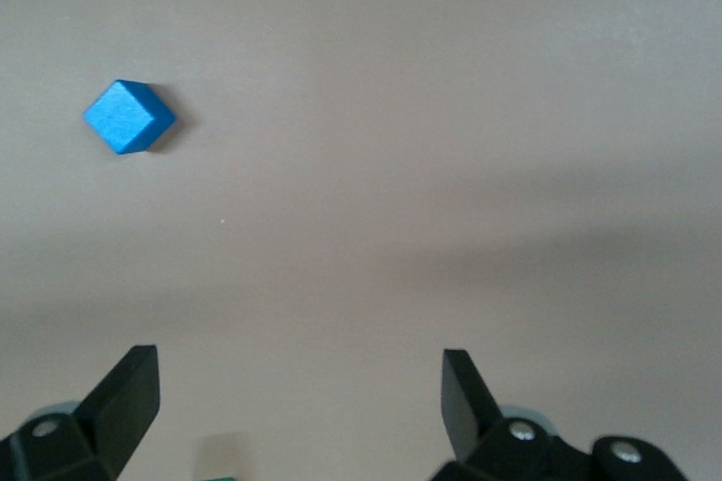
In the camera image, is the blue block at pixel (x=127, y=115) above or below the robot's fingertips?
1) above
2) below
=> 1
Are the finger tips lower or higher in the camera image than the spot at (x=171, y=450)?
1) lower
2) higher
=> 2
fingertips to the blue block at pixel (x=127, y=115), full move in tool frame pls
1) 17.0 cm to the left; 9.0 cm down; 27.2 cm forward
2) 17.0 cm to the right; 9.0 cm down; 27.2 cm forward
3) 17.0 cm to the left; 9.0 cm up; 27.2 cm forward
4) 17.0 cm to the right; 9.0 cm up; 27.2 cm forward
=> 3
